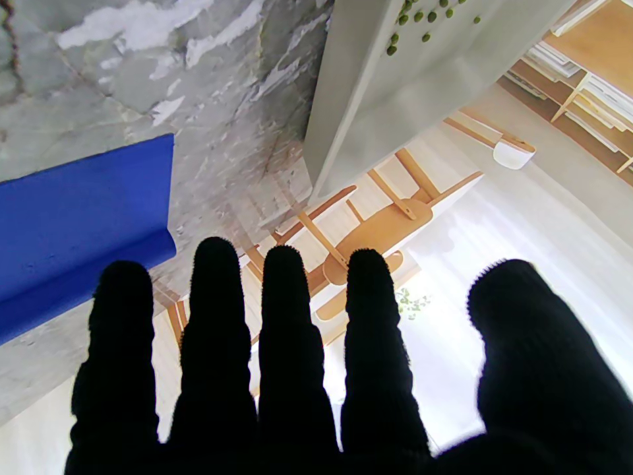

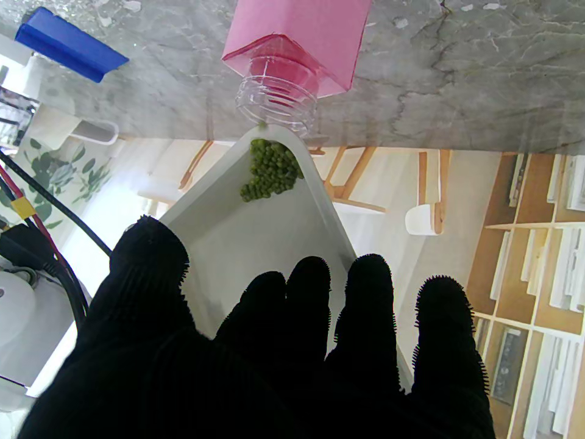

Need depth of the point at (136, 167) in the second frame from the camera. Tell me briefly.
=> Somewhere near 894 mm.
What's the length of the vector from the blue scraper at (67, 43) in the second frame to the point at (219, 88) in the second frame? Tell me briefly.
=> 211 mm
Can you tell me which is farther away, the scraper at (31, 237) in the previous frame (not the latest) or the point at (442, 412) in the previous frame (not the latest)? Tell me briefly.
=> The point at (442, 412) in the previous frame (not the latest) is the more distant one.
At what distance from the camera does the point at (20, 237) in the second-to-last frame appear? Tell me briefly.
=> 147 mm or so.
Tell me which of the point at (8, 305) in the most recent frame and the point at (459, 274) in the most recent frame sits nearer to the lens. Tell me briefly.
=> Going with the point at (8, 305) in the most recent frame.
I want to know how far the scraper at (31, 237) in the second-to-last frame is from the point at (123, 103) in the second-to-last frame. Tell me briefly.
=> roughly 76 mm
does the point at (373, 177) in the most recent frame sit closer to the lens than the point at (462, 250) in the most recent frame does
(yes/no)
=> No
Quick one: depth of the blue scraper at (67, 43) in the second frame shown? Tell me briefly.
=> Roughly 449 mm.
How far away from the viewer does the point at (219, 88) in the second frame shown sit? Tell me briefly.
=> I'd estimate 491 mm.
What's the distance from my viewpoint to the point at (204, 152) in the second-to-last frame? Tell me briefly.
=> Around 198 mm.
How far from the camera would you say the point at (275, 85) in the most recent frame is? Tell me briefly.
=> Estimated at 175 mm.
